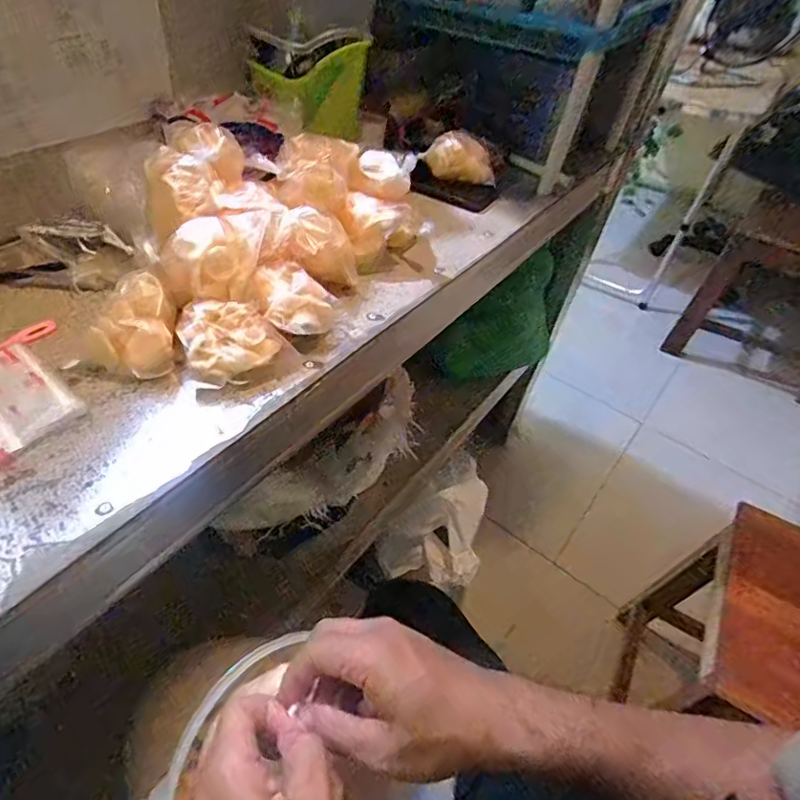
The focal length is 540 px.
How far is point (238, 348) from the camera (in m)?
0.482
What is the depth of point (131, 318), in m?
0.475
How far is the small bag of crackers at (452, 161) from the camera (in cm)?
78.3
